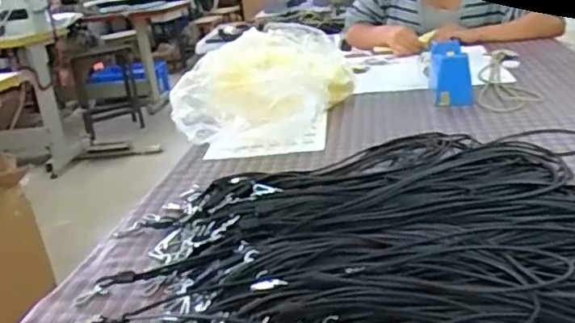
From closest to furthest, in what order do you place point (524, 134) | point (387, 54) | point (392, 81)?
point (524, 134) < point (392, 81) < point (387, 54)

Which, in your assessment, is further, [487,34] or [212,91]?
[487,34]

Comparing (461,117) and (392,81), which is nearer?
(461,117)

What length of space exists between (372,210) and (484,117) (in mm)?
479

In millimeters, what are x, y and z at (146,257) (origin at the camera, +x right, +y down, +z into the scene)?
(-173, 119, 746)

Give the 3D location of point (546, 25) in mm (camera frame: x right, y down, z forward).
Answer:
(704, -370, 1650)

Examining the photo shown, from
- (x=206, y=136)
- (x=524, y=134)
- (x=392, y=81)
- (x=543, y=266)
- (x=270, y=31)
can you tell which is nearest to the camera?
(x=543, y=266)

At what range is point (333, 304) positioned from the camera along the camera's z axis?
1.729ft

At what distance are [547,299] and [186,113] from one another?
26.57 inches

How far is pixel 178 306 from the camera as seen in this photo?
0.612 metres

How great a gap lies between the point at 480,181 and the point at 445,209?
0.236ft

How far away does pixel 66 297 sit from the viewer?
675mm

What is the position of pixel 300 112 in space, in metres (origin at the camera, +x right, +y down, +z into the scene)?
(0.024, -0.089, 1.101)

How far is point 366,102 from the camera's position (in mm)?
1276

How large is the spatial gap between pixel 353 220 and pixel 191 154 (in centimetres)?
46.7

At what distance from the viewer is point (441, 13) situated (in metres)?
1.772

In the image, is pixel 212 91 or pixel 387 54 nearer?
pixel 212 91

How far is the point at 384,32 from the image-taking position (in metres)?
1.844

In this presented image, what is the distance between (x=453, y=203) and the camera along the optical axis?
70.4 centimetres

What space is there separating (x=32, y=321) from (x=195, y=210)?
225mm

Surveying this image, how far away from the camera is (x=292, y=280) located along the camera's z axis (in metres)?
0.553

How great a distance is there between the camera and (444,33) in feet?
5.720

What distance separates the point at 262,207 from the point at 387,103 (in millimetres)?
599
